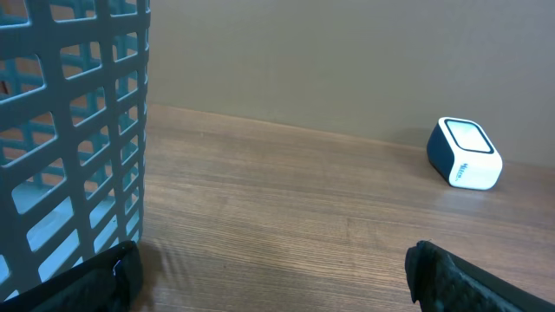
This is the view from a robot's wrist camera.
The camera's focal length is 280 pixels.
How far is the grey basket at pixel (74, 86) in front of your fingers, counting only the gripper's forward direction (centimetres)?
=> about 5.3 cm
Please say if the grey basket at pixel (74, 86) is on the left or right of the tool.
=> left
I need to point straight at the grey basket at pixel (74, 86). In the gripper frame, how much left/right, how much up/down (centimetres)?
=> 8.9 cm to the left, 4.6 cm up
